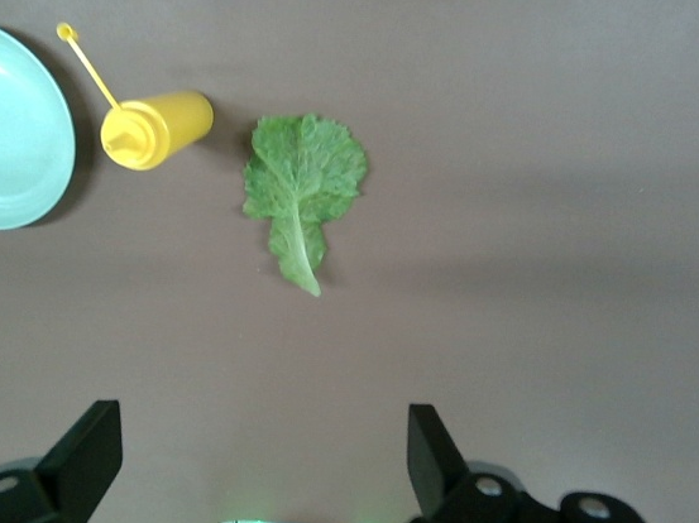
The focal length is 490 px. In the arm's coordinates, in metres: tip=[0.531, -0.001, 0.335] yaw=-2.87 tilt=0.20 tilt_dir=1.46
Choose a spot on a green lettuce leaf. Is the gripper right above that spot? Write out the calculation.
Green lettuce leaf: at (305, 171)
Spot straight below the gripper: (311, 199)
Offset right in the image ≈ -0.006 m
Offset up in the image ≈ 0.028 m
Image right, in the arm's axes = (cos(yaw), sin(yaw)) = (cos(-2.87), sin(-2.87)) = (-0.963, -0.268)
Image up, in the arm's axes = (-sin(yaw), cos(yaw)) = (0.268, -0.963)
Move = offset right × image right + offset up × image up = -0.006 × (-0.963, -0.268) + 0.028 × (0.268, -0.963) = (0.013, -0.025) m
Target = tip + move = (0.531, -0.001) + (0.013, -0.025) = (0.544, -0.026) m
Distance to move = √(0.013² + (-0.025)²) = 0.028 m
Lined up (within 0.02 m)? 0.028 ≥ 0.02, so no
